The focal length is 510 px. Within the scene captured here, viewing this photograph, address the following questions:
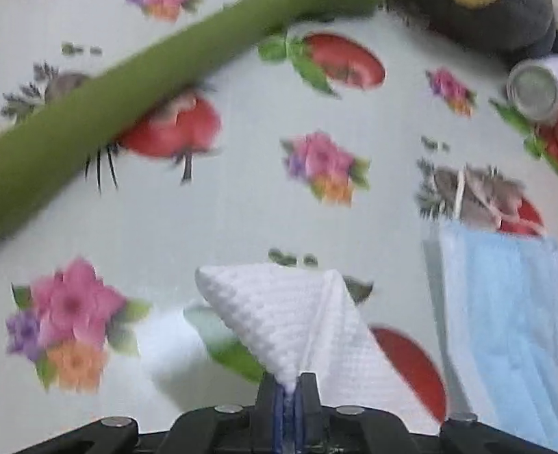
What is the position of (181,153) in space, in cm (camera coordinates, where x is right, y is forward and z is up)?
(-5.3, 27.2, 4.0)

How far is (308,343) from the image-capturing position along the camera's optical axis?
0.506 feet

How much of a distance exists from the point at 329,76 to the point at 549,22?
0.920ft

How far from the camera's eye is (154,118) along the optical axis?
27.9cm

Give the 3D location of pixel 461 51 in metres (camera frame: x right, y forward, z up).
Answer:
(0.185, 0.481, 0.182)

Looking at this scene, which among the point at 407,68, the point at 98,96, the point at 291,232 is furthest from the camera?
the point at 407,68

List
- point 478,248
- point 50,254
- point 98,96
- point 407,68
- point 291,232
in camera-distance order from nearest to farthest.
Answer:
1. point 50,254
2. point 98,96
3. point 291,232
4. point 478,248
5. point 407,68

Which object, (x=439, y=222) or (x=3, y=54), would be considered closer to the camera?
(x=3, y=54)

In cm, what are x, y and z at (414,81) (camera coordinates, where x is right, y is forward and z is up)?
(11.2, 40.7, 12.3)

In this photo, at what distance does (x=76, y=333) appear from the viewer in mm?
197

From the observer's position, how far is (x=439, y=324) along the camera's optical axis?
26.9 centimetres

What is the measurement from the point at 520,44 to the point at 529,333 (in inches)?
12.71

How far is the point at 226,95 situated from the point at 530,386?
0.252 metres

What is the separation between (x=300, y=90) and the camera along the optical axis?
34.4cm

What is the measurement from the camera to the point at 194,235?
245 mm

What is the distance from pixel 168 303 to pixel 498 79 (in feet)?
1.378

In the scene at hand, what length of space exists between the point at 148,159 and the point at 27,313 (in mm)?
105

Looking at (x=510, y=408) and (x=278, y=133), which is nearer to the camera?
(x=510, y=408)

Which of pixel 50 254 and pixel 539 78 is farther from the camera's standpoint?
pixel 539 78

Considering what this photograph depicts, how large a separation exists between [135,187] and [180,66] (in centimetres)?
8.3

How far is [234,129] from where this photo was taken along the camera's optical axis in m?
0.299

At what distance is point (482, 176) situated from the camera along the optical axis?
1.207ft

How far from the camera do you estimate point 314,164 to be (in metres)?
0.306
